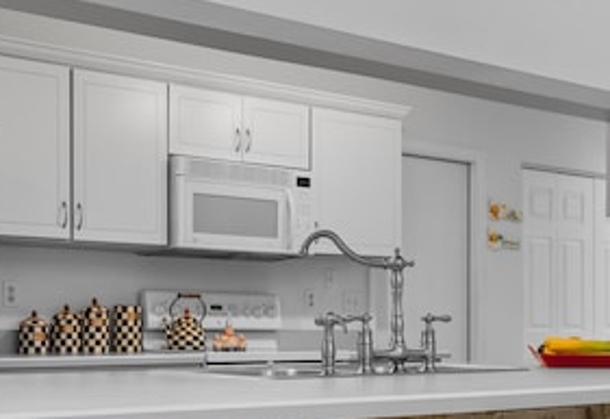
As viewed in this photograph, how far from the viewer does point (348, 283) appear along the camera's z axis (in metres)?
5.23

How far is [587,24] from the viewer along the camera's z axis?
2.44m

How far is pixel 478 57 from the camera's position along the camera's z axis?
86.8 inches

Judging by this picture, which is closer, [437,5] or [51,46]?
[437,5]

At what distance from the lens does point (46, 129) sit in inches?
161

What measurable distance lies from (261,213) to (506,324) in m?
1.93

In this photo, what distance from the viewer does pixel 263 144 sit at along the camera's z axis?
4691mm

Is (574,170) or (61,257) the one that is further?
(574,170)

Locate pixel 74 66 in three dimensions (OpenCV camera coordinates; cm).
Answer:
(-99, -61, 422)

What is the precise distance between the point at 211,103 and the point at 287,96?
0.41m

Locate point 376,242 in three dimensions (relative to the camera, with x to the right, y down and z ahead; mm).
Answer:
(371, 172, 4958)

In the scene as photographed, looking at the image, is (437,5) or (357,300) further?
(357,300)

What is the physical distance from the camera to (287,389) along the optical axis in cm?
164

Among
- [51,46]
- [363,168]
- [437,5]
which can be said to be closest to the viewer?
[437,5]

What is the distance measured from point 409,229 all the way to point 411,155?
416mm

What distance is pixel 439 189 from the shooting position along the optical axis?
5.58 m

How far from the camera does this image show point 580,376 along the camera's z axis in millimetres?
2225

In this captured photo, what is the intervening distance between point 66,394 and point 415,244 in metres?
4.06

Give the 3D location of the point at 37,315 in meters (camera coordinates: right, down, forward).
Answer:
(-1.20, 0.48, 4.28)

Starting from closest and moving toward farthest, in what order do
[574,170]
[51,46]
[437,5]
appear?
[437,5] → [51,46] → [574,170]

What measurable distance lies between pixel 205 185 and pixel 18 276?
932 mm

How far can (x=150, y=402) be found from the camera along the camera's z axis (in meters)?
1.35

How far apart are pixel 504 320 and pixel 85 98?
2.85 meters
